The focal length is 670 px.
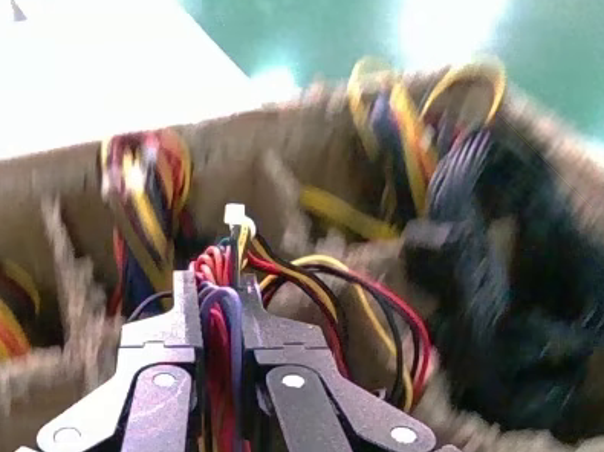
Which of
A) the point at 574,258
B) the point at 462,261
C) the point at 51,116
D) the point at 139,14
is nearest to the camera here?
the point at 462,261

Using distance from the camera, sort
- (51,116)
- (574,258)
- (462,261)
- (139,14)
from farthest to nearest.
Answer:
(139,14) → (51,116) → (574,258) → (462,261)

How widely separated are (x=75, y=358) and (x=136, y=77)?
673 mm

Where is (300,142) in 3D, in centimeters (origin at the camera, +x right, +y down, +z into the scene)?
(-0.2, -3.5, 29.0)

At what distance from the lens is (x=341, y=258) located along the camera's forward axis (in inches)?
9.72

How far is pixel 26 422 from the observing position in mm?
192

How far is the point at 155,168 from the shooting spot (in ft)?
0.707

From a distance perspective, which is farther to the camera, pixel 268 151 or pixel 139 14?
pixel 139 14

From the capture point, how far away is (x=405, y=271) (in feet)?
0.721

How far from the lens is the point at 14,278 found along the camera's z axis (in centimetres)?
25.0

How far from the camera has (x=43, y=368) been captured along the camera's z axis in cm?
18.9

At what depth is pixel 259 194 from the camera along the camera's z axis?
0.283 metres

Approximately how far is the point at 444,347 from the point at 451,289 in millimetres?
23

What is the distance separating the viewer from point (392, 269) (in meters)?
0.235

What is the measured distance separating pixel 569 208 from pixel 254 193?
11.6 cm

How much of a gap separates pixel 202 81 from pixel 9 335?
65.2 centimetres

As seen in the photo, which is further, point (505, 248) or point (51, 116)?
point (51, 116)

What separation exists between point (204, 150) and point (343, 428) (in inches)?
7.31

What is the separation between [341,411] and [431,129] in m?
0.202

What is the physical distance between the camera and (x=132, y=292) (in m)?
0.206

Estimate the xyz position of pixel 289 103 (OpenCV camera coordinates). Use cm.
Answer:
(-0.6, -5.0, 28.6)

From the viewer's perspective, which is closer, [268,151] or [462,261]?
[462,261]

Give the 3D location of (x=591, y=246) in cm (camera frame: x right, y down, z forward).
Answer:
(9.8, 0.8, 25.4)
